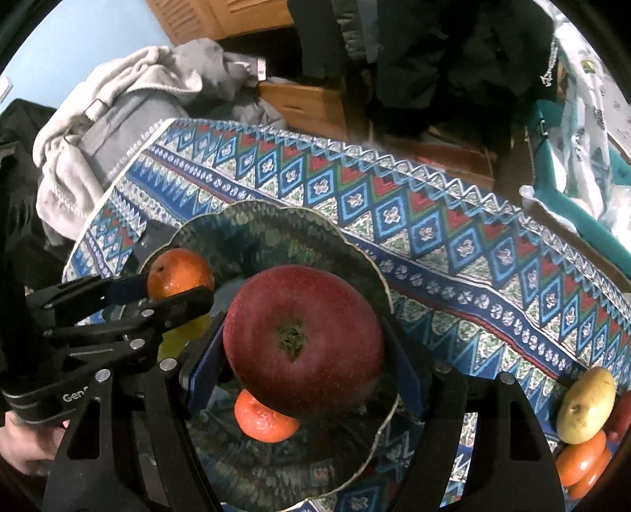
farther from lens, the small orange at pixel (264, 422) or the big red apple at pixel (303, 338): the small orange
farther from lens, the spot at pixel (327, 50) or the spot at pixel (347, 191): the spot at pixel (327, 50)
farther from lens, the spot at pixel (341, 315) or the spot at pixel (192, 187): the spot at pixel (192, 187)
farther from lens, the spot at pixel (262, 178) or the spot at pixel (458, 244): the spot at pixel (262, 178)
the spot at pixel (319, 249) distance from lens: 209 mm
